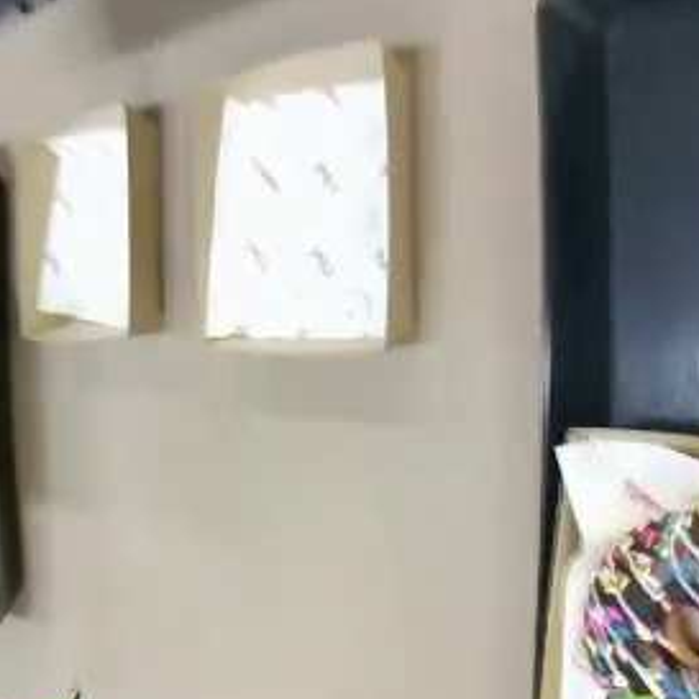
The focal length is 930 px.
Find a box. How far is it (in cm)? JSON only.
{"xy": [308, 193], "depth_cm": 46.3}
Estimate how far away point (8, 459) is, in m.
0.71
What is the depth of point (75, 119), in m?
0.59
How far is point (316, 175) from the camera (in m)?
0.46
